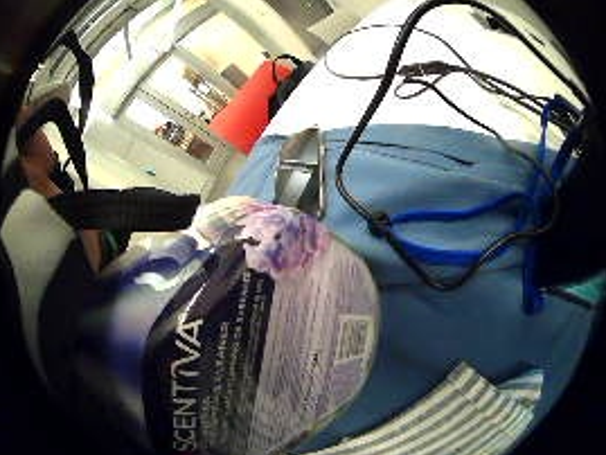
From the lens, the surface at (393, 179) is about 12.1 cm away.
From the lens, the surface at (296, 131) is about 22.8 cm away.
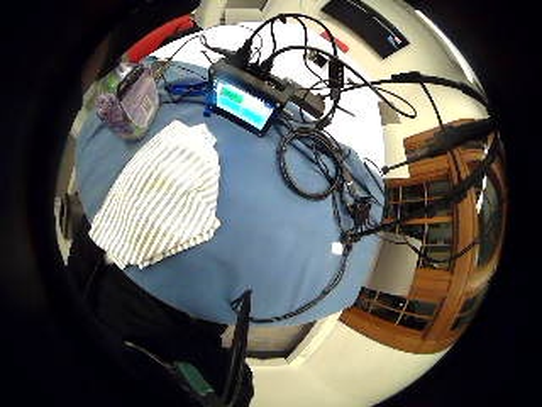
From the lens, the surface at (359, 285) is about 31.1 cm away.
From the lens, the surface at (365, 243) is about 33.0 cm away.
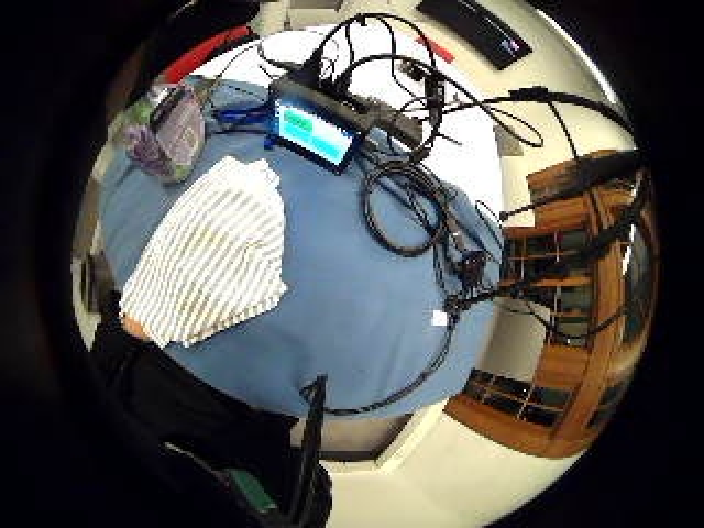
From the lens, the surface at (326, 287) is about 21.3 cm away.
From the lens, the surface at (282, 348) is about 18.3 cm away.
